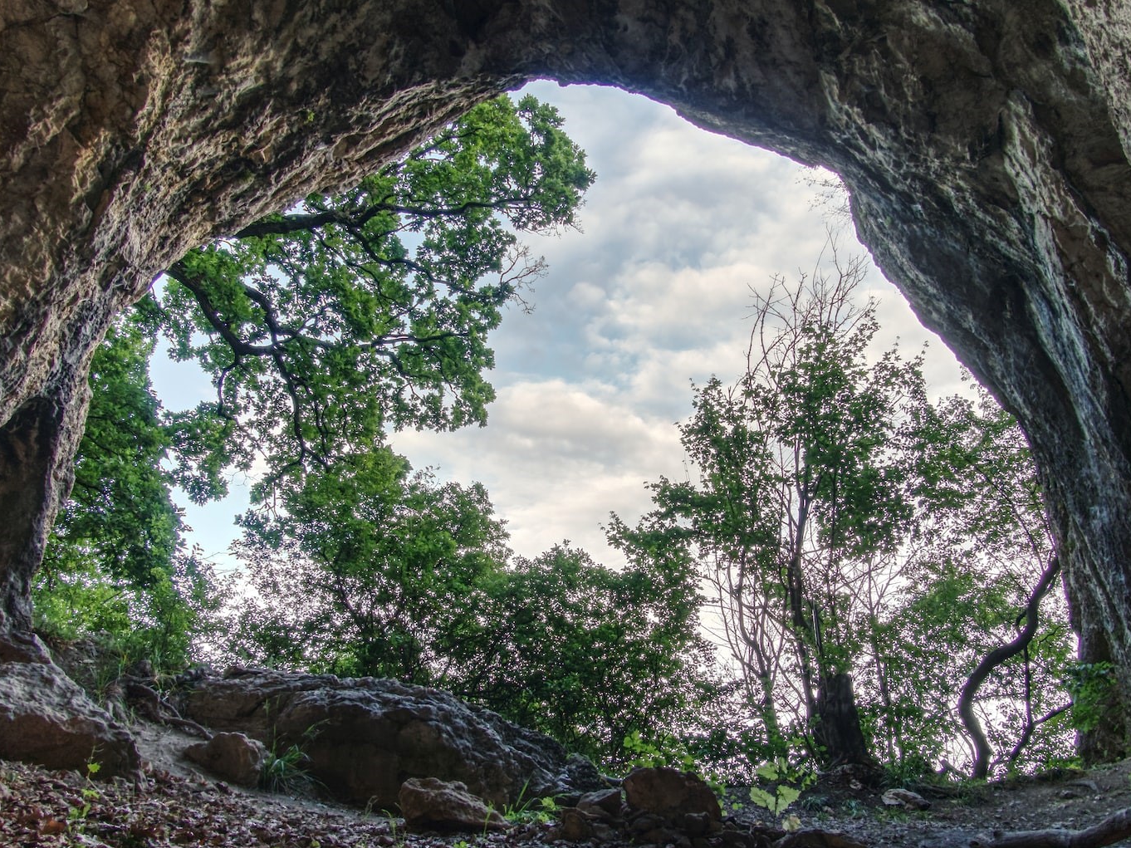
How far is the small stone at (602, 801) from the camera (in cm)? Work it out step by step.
Edges: (579, 798), (623, 805)
Actual span ≈ 36.3 cm
Apparent span = √((623 − 579)² + (805 − 798)²) = 45 px
Focal length ≈ 660 px
Depth = focal length × actual span / apparent span = 660 × 36.3 / 45 = 532.4 cm
